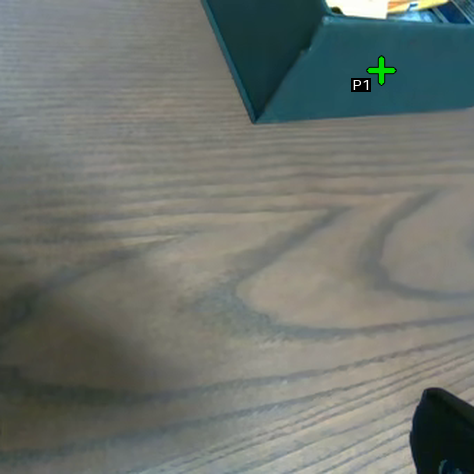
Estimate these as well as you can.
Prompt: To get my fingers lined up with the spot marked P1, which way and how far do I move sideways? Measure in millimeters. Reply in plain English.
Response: From here, 106 millimeters right.

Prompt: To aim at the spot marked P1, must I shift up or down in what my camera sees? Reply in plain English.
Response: Up from the camera's view.

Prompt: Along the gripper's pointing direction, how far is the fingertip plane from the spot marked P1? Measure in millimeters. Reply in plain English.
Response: 214 millimeters ahead.

